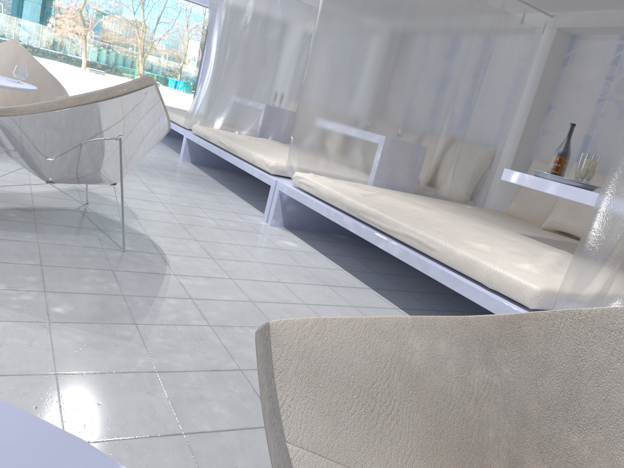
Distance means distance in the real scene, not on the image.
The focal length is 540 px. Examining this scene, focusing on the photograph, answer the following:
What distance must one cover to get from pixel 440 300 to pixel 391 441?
7.12 ft

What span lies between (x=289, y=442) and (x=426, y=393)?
265 millimetres

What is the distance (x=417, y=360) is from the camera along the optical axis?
88 cm

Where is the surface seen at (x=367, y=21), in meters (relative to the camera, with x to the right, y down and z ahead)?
(0.37, -1.39, 3.55)

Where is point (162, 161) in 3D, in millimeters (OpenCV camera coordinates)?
(-1408, -680, 5085)

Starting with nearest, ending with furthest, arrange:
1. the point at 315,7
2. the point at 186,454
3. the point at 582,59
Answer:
the point at 186,454
the point at 582,59
the point at 315,7

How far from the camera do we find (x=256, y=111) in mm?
5687

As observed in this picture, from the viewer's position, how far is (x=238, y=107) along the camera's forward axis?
220 inches

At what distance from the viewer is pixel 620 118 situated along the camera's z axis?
12.8 feet

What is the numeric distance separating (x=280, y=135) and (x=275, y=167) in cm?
231

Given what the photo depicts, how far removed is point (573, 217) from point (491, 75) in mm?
1261

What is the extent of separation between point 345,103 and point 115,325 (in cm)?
242

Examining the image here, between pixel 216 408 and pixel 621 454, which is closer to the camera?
pixel 621 454

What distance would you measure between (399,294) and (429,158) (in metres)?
1.72

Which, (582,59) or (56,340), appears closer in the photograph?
(56,340)

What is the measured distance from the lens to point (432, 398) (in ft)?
2.80

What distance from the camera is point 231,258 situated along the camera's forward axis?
2.67m

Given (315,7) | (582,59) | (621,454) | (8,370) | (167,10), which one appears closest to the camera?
(621,454)

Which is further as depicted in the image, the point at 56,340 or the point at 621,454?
the point at 56,340

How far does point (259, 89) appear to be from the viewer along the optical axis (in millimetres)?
5643

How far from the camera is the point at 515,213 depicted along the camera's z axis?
415 centimetres

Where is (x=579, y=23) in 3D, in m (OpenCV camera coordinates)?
(2.01, -1.58, 4.06)

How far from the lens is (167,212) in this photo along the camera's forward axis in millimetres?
3236
